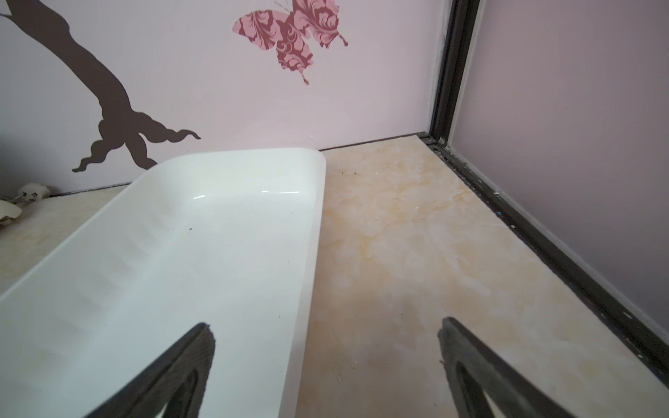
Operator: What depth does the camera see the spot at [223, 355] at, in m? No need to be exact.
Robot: The spot at [223, 355] sits about 0.20 meters away.
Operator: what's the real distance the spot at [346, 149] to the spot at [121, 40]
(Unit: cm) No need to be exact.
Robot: Somewhere around 39 centimeters.
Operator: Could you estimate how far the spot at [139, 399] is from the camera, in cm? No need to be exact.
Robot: It's roughly 6 centimeters from the lens.
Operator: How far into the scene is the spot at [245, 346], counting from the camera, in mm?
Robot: Around 203 millimeters.
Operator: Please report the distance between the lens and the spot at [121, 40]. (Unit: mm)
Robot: Looks like 355 millimeters.
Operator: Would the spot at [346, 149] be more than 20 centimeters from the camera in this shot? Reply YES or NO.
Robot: YES.
